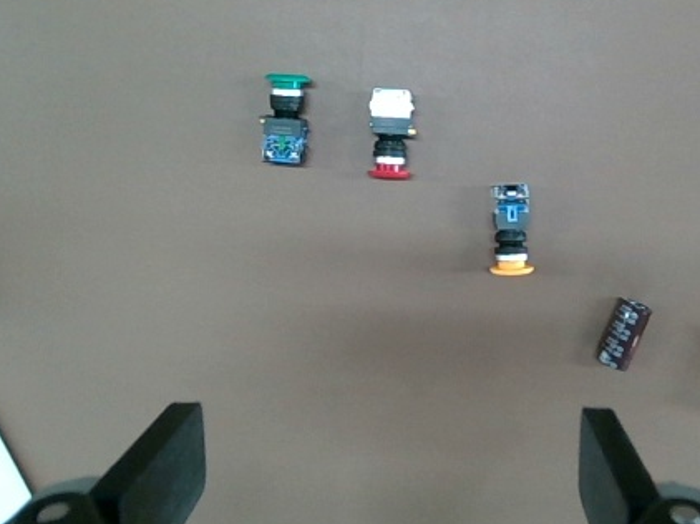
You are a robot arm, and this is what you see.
Prompt: What's the planar correction from the current tool axis to the green button at [286, 116], in inches?
Response: Left 4.8 inches; up 3.0 inches

Prompt: What distance along the pointing axis separates the jaws from the green button at [286, 116], in inches?
Response: 16.5 inches

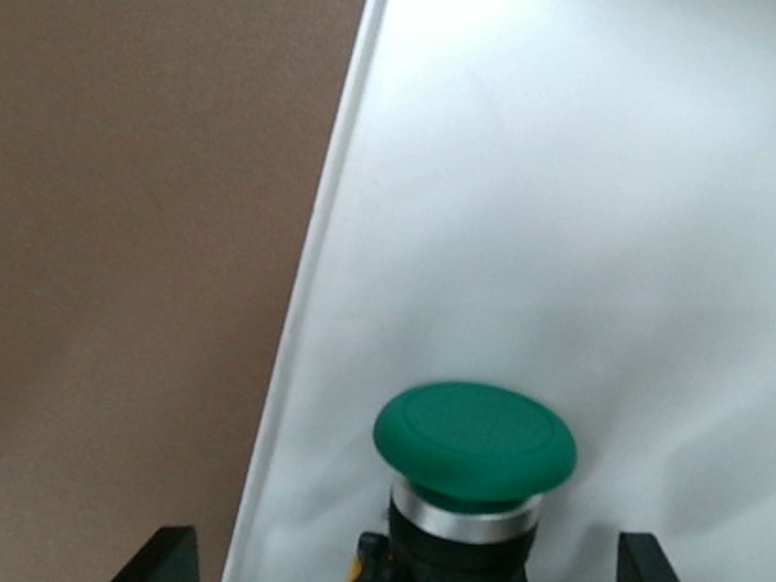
Prompt: What's the planar correction from the current tool axis to the button at [471, 481], in inches?
Response: Right 0.5 inches; up 0.2 inches

Prompt: What distance along the pointing axis separates the jaws from the button at [471, 481], in inches?
Response: 1.0 inches

